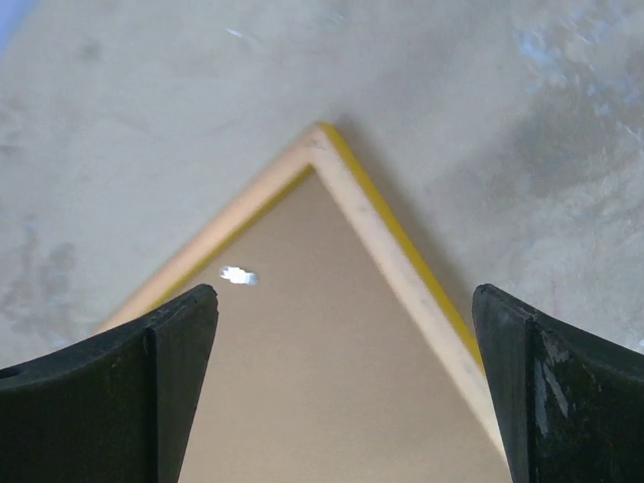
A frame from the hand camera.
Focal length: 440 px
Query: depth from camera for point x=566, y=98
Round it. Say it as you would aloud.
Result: seven inches
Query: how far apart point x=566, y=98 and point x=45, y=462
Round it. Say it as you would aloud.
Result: eight inches
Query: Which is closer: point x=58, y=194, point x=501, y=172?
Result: point x=501, y=172
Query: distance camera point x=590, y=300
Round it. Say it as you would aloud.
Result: seven inches
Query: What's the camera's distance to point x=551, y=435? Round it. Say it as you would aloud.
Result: four inches
